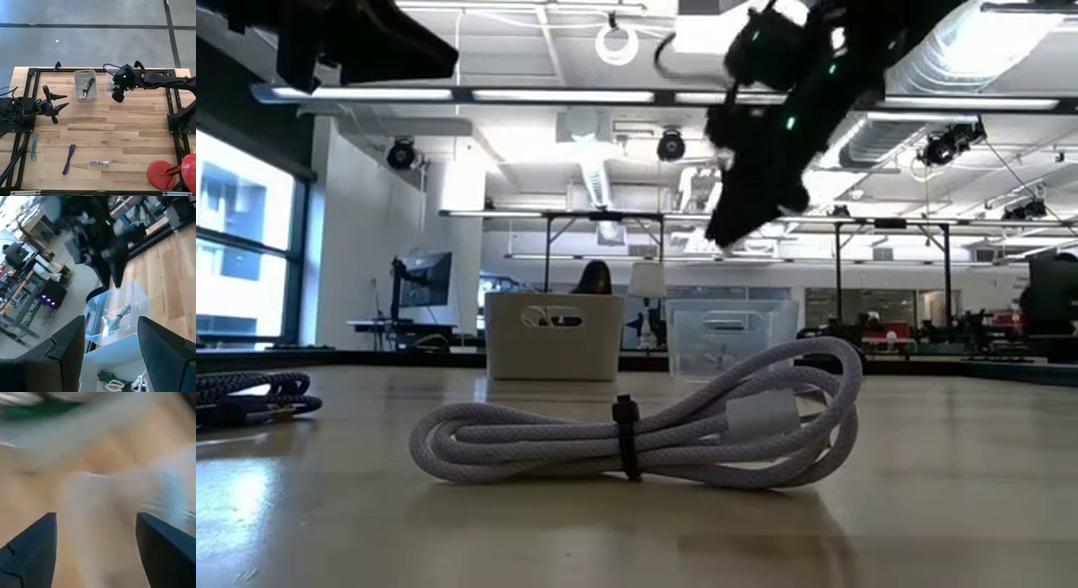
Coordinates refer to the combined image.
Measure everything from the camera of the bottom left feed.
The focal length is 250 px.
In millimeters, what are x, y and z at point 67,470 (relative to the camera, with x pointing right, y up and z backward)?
(-33, 21, -268)

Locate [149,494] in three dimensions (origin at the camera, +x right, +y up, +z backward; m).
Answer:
(0.054, -0.004, -0.268)

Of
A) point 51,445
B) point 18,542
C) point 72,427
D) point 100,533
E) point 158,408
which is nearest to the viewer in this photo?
point 18,542

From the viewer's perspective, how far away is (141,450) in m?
0.284

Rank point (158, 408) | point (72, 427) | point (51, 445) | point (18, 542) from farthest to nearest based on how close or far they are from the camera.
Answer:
1. point (158, 408)
2. point (72, 427)
3. point (51, 445)
4. point (18, 542)

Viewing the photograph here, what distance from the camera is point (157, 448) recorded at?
0.940 ft

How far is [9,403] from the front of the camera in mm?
275

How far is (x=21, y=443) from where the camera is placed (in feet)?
0.869

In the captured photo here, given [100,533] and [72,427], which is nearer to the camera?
[100,533]

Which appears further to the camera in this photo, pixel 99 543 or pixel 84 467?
pixel 84 467

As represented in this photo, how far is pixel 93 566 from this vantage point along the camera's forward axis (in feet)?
0.795

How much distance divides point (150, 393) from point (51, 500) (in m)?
0.156

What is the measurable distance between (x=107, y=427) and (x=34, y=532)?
0.219m

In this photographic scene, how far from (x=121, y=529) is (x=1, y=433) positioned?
16.9cm

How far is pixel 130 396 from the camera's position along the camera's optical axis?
9.28 inches

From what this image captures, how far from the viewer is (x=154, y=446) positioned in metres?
0.287

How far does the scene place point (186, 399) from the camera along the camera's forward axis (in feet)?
1.017

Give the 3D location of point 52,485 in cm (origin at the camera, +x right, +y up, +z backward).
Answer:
(-4.9, 0.5, -26.2)

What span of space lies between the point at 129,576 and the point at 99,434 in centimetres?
15.5

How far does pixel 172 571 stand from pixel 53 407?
241mm

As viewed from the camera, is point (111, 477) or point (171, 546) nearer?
point (171, 546)

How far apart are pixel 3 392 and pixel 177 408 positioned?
213mm

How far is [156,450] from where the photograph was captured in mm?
286
